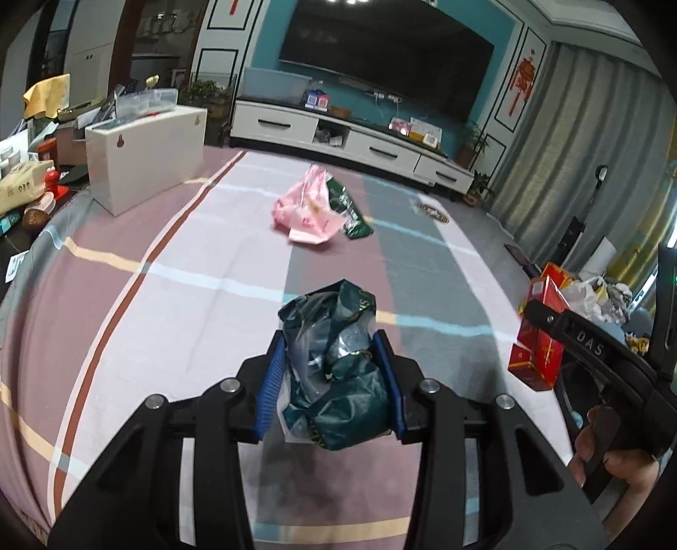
1. Need to know if the surface at (309,59) is further from the camera than the spot at pixel (349,210). (yes/no)
Yes
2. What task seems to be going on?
Crumpled wrappers seem to be getting picked up from a cloth-covered surface.
3. Tell me the distance from the viewpoint to the crumpled dark green wrapper at pixel (334,364). (Unit: centimeters)
Approx. 9.1 cm
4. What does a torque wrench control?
How tightly a bolt is turned
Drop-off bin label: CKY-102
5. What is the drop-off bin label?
The drop-off bin label is CKY-102.
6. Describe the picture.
A gripper holds a crumpled dark green wrapper over a striped cloth in a living room, with a pink wrapper, a white box and a large TV beyond it, and a second gripper holding a red box at the right.
7. Is the spot at pixel (203,271) in front of the pink bag at pixel (307,212), as seen from the camera? (yes/no)
Yes
